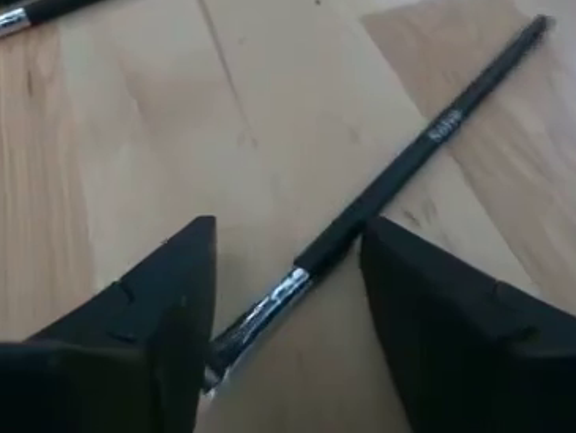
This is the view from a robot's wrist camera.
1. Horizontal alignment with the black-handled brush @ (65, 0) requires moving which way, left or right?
Left
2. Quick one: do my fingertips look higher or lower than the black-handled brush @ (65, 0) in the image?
Lower
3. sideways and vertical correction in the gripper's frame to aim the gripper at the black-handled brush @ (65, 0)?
Left by 57 mm; up by 48 mm
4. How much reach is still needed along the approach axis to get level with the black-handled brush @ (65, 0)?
About 41 mm
